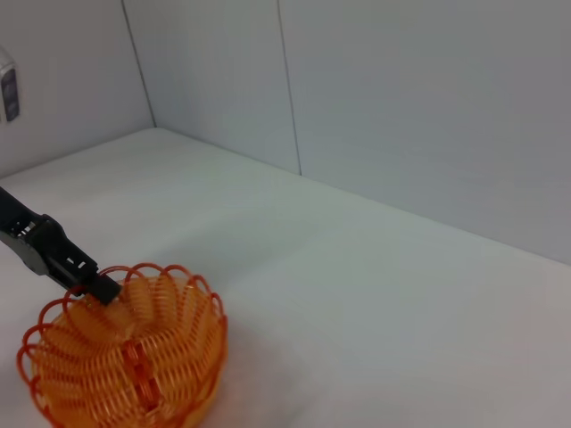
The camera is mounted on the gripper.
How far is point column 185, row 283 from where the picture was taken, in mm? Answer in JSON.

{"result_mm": 435}

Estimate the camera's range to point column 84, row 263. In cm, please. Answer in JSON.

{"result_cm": 40.0}

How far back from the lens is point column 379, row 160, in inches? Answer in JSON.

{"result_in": 21.5}

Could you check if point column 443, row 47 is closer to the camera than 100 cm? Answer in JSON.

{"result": true}

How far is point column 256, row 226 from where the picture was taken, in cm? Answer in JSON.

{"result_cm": 57.3}

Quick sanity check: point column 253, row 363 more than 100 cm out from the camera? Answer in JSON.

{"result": false}

